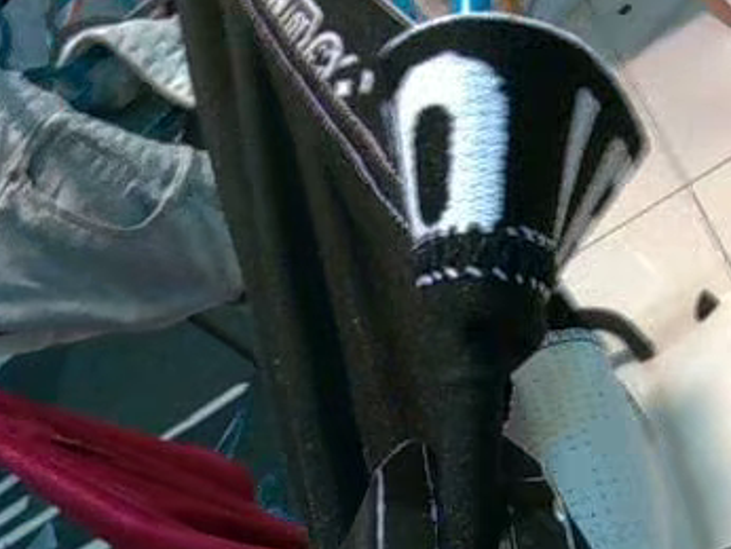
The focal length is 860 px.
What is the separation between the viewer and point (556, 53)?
0.088 meters

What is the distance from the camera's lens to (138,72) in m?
0.607

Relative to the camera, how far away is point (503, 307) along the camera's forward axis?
3.17 inches

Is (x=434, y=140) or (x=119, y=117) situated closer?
(x=434, y=140)

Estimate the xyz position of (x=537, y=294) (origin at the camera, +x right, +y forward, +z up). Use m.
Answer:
(0.016, 0.082, -0.002)

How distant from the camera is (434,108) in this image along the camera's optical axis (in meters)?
0.089

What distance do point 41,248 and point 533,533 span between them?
1.875 ft

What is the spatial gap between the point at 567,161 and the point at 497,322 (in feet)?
0.062

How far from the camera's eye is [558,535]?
0.081m

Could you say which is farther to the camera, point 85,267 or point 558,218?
point 85,267

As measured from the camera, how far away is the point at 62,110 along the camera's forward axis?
1.880 ft

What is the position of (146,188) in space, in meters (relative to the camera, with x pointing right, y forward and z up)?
(-0.144, 0.582, 0.056)

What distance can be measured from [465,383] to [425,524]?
0.047 feet

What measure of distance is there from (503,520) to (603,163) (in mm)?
39

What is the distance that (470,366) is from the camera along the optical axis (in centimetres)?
8.2

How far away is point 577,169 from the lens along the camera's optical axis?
8.8 centimetres

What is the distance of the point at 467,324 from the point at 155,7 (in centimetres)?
61.4

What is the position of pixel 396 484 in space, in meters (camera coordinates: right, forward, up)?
(0.003, 0.088, -0.022)

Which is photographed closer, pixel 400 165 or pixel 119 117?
pixel 400 165

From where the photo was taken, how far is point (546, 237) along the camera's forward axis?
84mm
